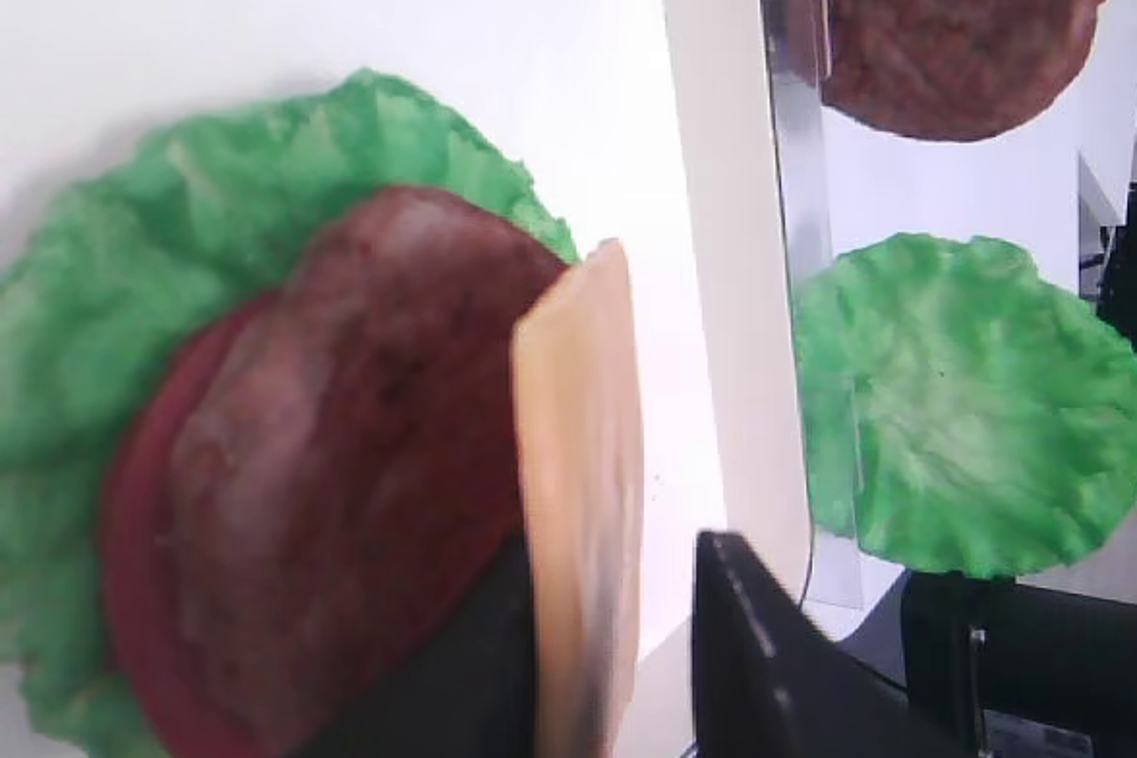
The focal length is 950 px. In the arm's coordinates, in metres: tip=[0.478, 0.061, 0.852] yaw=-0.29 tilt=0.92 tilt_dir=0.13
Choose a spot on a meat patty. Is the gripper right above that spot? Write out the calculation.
Meat patty: pixel (960, 26)
Going straight down, the gripper lands at: (458, 532)
Error right in the picture ≈ 0.171 m
Error up in the picture ≈ 0.109 m
Picture right, in the arm's axes = (cos(yaw), sin(yaw)) = (cos(-0.29), sin(-0.29)) = (0.958, -0.286)
Picture up, in the arm's axes = (-sin(yaw), cos(yaw)) = (0.286, 0.958)
Move = error right × picture right + error up × picture up = 0.171 × (0.958, -0.286) + 0.109 × (0.286, 0.958) = (0.195, 0.056) m
Target = tip + move = (0.478, 0.061) + (0.195, 0.056) = (0.673, 0.117) m
Distance to move = √(0.195² + 0.056²) = 0.203 m
Lined up (within 0.02 m)? 0.203 ≥ 0.02, so no
